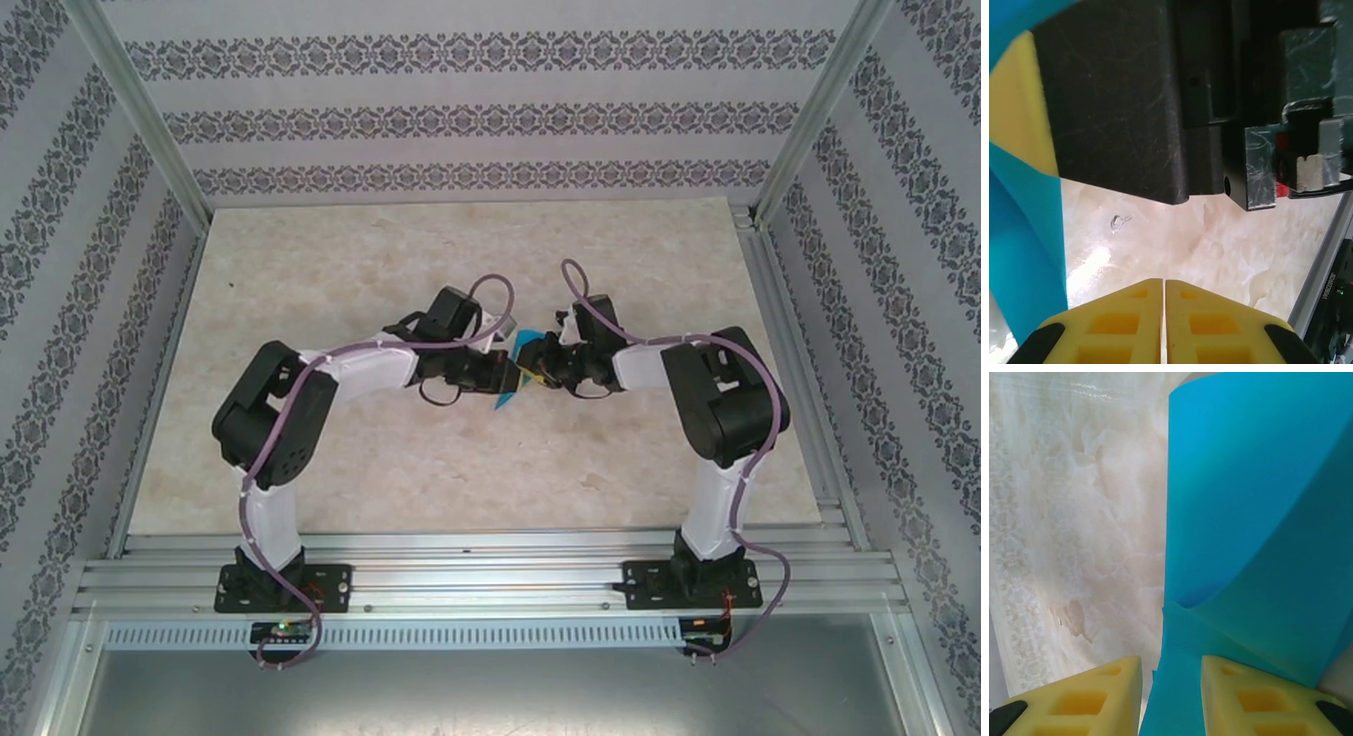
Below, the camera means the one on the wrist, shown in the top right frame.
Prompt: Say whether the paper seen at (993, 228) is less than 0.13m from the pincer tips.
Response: Yep.

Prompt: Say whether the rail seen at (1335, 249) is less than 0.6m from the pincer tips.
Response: Yep.

